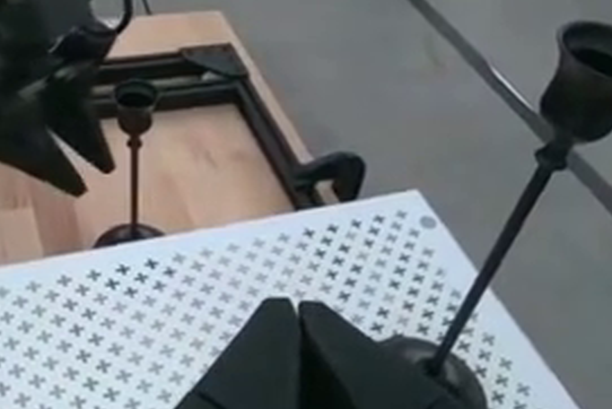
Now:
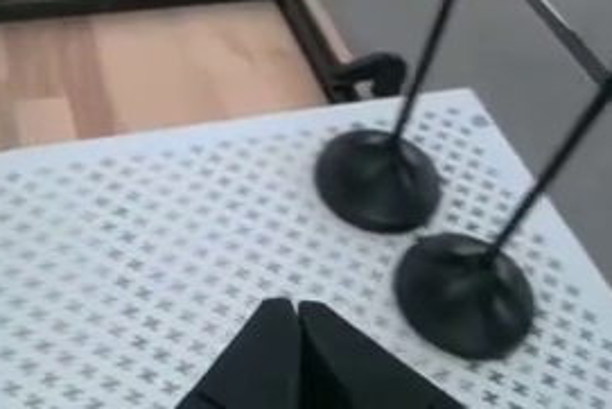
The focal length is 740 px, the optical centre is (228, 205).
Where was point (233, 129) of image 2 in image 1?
[190, 241]
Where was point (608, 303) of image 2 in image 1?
[560, 401]
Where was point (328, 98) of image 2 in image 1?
[290, 198]
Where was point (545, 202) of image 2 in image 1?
[491, 298]
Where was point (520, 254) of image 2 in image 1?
[471, 355]
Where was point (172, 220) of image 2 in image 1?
[127, 337]
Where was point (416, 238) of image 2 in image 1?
hidden
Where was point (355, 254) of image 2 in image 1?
hidden
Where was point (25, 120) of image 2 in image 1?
out of view
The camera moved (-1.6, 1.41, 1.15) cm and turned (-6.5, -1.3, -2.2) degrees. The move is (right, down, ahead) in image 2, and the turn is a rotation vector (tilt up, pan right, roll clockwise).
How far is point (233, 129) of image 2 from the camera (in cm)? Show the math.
Match in image 1: (190, 241)
Lens distortion: small
Corrected for the turn = (190, 241) rotated by (6.5, 1.3, 2.2) degrees = (207, 156)
Parallax in y = 156 - 129 = 27 px
Pixels from centre = 156 - 205 = -49 px
Depth = (focal length × move down - pixels from centre × move ahead) / parallax = (740 × 1.41 - (-49) × 1.15) / 27 = (1043.4 - (-56.35)) / 27 = 1099.75 / 27 = 40.7 cm
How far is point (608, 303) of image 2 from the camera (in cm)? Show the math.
Match in image 1: (560, 401)
Lens distortion: small
Corrected for the turn = (560, 401) rotated by (6.5, 1.3, 2.2) degrees = (566, 328)
Parallax in x = 566 - 608 = -42 px
Pixels from centre = 566 - 228 = 338 px
Depth = (focal length × move right - pixels from centre × move ahead) / parallax = (740 × (-1.6) - 338 × 1.15) / (-42) = (-1184 - 388.7) / (-42) = -1572.7 / (-42) = 37.4 cm
